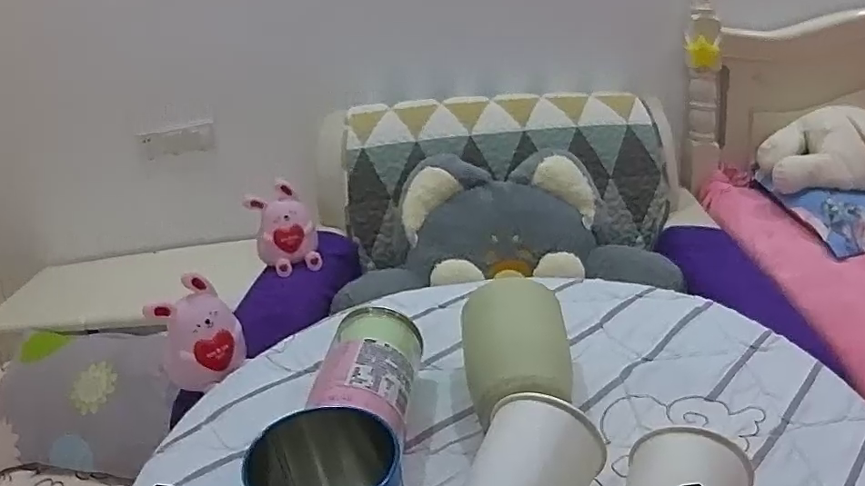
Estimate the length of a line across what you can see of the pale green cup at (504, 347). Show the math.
Actual size ≈ 7.2 cm
Edges: (464, 358), (566, 332)
Apparent size = √((566 - 464)² + (358 - 332)²) = 105 px
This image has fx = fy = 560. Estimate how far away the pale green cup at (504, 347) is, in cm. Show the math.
Depth = focal length × actual size / apparent size = 560 × 7.2 / 105 = 38.4 cm
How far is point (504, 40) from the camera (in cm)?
111.0
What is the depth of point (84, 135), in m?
1.306
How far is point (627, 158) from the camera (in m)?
1.036
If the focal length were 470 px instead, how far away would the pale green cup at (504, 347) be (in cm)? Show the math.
Depth = focal length × actual size / apparent size = 470 × 7.2 / 105 = 32.2 cm
